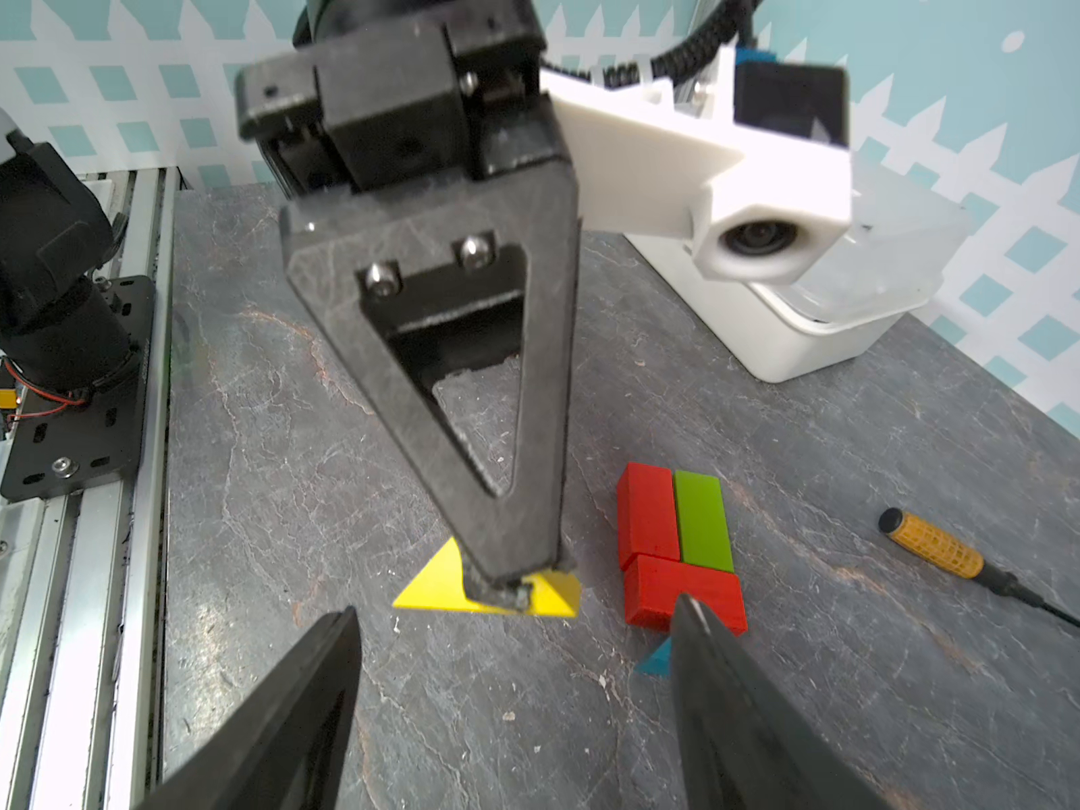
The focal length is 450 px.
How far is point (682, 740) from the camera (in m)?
0.081
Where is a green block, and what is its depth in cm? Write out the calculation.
Pixel: (700, 504)
Endpoints: (697, 473), (708, 567)
Apparent size = sqrt((708 - 697)^2 + (567 - 473)^2) = 95 px
Real size: about 5.7 cm
Depth = focal length * real size / apparent size = 450 * 5.7 / 95 = 27.0 cm
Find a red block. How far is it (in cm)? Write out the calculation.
Pixel: (646, 491)
Endpoints: (640, 464), (649, 555)
Apparent size = sqrt((649 - 640)^2 + (555 - 464)^2) = 91 px
Real size: about 5.7 cm
Depth = focal length * real size / apparent size = 450 * 5.7 / 91 = 28.2 cm
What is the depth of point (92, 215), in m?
0.272
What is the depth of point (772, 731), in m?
0.059
